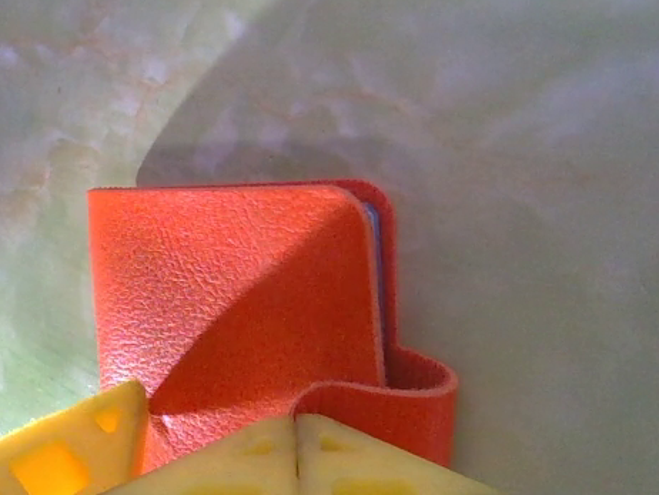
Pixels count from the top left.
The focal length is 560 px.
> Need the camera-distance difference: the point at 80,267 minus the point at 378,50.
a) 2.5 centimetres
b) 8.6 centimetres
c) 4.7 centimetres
c
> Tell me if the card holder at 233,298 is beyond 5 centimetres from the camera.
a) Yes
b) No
a
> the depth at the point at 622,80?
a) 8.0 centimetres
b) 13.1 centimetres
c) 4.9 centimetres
a
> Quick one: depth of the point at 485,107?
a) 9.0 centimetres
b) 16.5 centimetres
a
